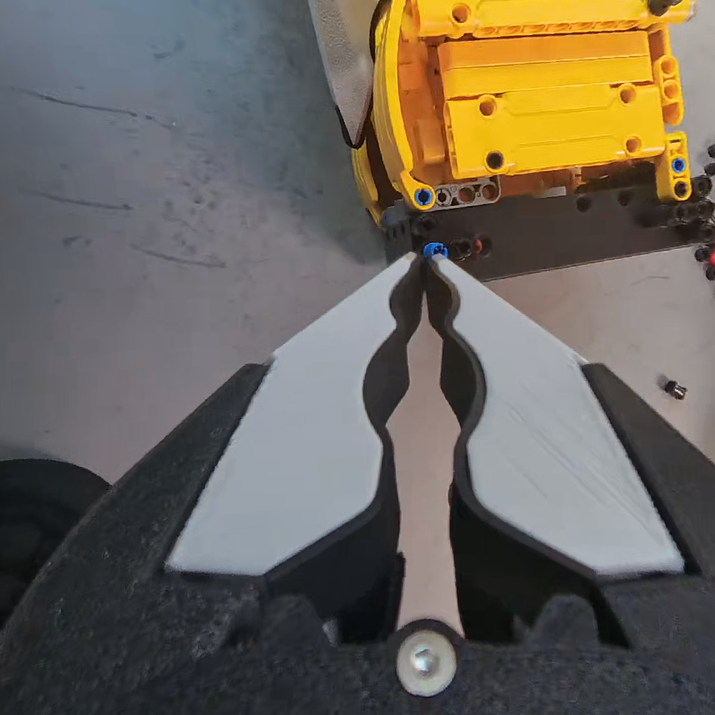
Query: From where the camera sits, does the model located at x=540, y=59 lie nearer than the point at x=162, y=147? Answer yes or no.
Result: yes
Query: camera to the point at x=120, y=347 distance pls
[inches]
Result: About 9 inches.
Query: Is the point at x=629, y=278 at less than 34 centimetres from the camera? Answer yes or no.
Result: yes
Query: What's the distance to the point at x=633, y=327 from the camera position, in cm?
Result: Depth: 25 centimetres.
